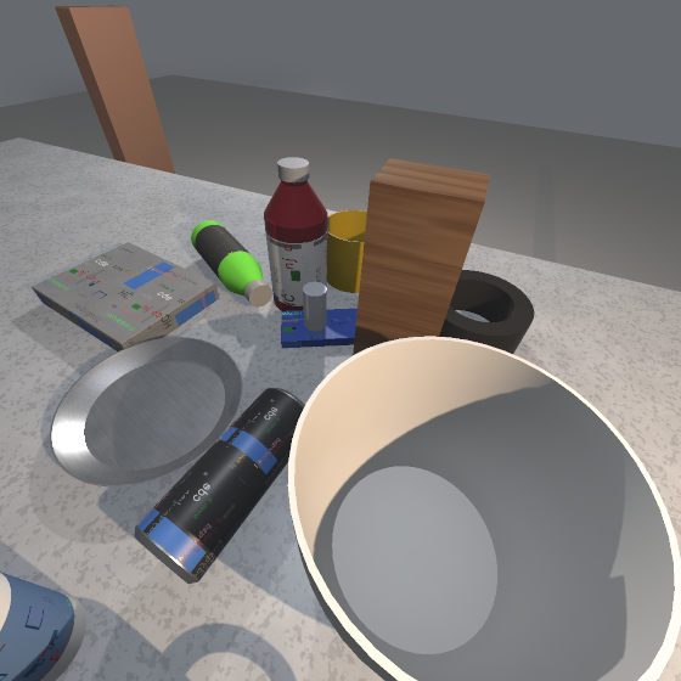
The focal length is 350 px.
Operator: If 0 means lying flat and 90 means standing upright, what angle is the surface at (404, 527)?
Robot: Approximately 0°.
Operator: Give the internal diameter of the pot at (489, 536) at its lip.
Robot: Approximately 155 millimeters.
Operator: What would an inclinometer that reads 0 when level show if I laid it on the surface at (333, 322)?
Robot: Approximately 0°.
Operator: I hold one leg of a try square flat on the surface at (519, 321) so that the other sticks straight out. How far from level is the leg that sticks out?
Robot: Approximately 89°.
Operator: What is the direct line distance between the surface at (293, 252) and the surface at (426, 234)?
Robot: Approximately 171 millimeters.
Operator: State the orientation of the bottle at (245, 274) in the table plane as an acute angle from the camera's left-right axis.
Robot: Approximately 54°.
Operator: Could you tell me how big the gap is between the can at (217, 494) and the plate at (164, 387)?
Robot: Approximately 9 millimeters.
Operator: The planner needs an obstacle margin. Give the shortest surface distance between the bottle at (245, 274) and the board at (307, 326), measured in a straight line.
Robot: Approximately 22 millimeters.
